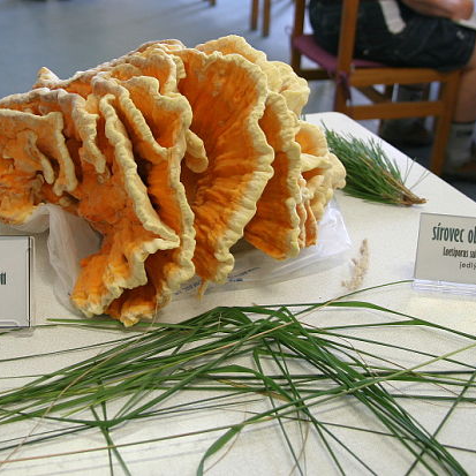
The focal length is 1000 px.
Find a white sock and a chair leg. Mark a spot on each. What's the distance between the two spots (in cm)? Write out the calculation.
White sock: pixel (460, 143), depth ≈ 422.9 cm
Chair leg: pixel (444, 122), depth ≈ 414.4 cm
Gap across the image ≈ 12.0 cm
Depth gap = 422.9 - 414.4 = 8.5 cm
Straight-line distance = √(gap across the image² + depth gap²) = √(12.0² + 8.5²) = 14.7 cm
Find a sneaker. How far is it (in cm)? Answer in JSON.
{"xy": [473, 170], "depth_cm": 425.9}
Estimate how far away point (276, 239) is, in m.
2.689
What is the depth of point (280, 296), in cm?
276.4
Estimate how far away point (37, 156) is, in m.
2.679
